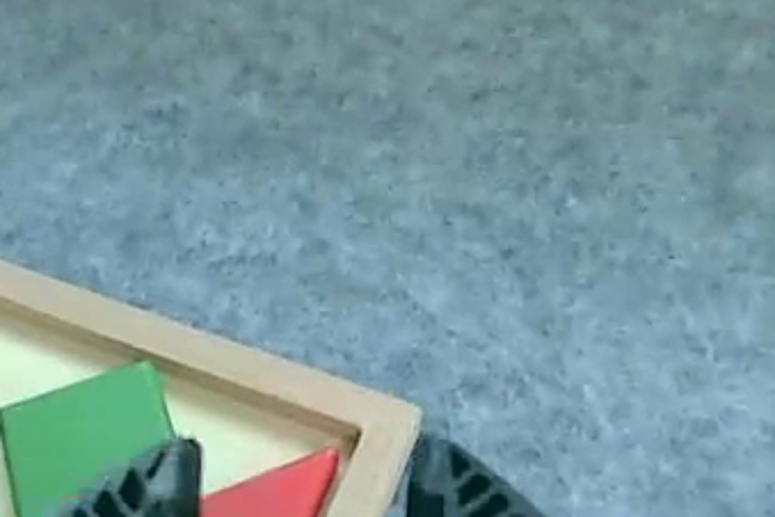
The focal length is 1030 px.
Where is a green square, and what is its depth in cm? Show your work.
Location: (76, 433)
Edge pixels: (7, 468), (167, 413)
Size in pixels = √((167 - 7)² + (468 - 413)²) = 169 px
Physical size ≈ 3.5 cm
Depth = focal length × physical size / size in pixels = 1030 × 3.5 / 169 = 21.3 cm
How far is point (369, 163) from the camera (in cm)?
27.5
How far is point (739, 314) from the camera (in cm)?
23.7
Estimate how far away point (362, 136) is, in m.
0.281
